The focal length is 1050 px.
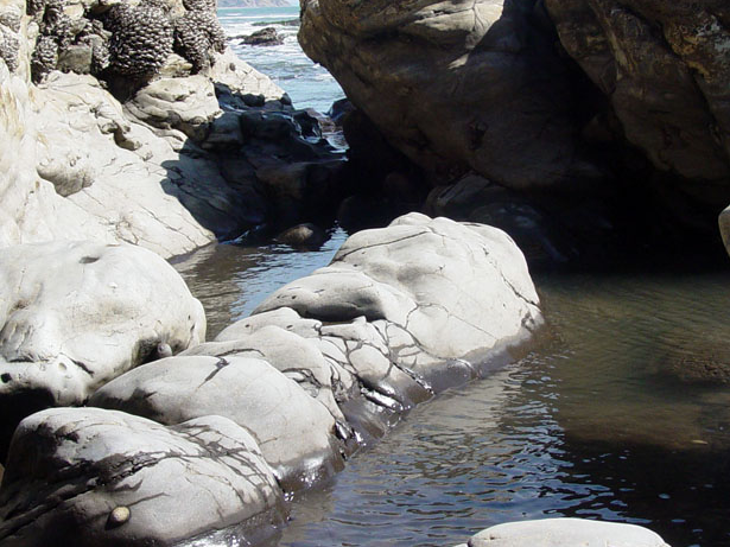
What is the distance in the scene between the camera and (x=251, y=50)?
172ft

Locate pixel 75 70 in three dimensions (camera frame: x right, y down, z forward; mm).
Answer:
(-4180, -2938, 15283)

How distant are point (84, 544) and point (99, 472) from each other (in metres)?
0.36

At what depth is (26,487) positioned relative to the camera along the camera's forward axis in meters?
5.82

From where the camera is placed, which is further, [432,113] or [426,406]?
[432,113]

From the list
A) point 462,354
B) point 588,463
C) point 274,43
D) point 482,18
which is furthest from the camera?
point 274,43

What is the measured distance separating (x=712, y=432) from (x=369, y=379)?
2.49m

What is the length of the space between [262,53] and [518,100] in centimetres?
3800

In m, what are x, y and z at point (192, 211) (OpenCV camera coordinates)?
(-2.37, -0.85, 14.57)

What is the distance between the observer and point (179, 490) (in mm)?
5603

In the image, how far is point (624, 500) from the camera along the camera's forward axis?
6278mm

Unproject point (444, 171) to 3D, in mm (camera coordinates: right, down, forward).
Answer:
(1156, -1484, 15159)

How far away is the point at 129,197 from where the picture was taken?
13.8 meters

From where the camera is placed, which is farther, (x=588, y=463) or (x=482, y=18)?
(x=482, y=18)

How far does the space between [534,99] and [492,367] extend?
227 inches

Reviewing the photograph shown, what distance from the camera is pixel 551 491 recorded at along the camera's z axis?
21.2 ft

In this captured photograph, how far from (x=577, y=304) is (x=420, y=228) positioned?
2049mm

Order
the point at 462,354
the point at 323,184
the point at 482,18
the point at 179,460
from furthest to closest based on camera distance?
the point at 323,184 → the point at 482,18 → the point at 462,354 → the point at 179,460

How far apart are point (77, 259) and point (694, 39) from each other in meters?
6.39

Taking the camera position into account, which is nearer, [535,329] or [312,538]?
[312,538]

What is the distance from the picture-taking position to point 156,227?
44.9ft

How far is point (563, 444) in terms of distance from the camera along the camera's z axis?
7.22 m

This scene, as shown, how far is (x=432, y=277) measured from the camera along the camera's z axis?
9148 millimetres
